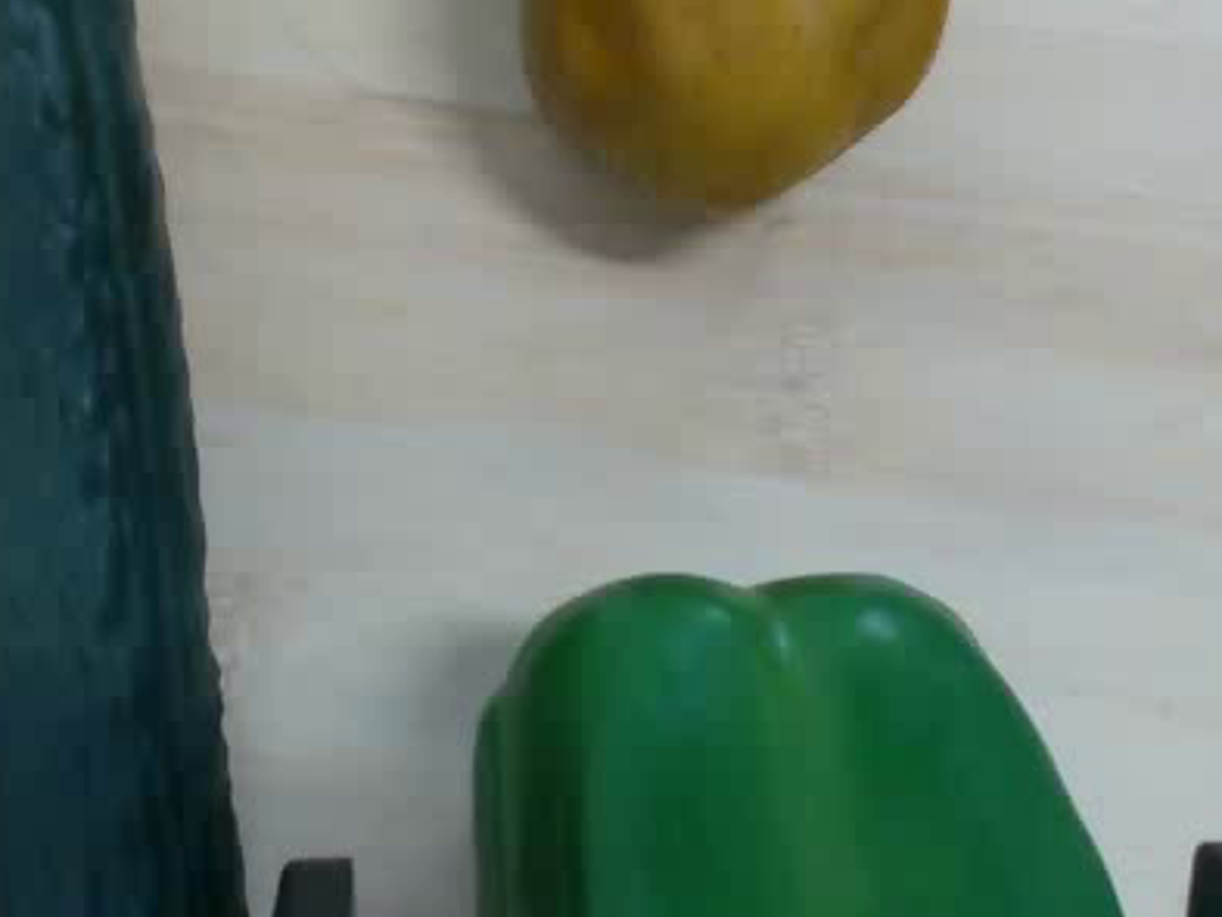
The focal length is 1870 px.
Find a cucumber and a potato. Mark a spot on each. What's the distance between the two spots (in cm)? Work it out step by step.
Cucumber: pixel (38, 545), depth ~ 21.5 cm
Potato: pixel (735, 57), depth ~ 21.8 cm
Offset across the image ~ 9.8 cm
Depth offset = 21.8 - 21.5 = 0.3 cm
Straight-line distance = sqrt(offset across the image**2 + depth offset**2) = sqrt(9.8**2 + 0.3**2) = 9.8 cm
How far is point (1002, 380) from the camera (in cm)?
26.1
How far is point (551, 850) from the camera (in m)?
0.197
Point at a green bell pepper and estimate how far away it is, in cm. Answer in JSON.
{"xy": [816, 887], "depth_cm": 18.7}
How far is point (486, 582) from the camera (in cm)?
25.4
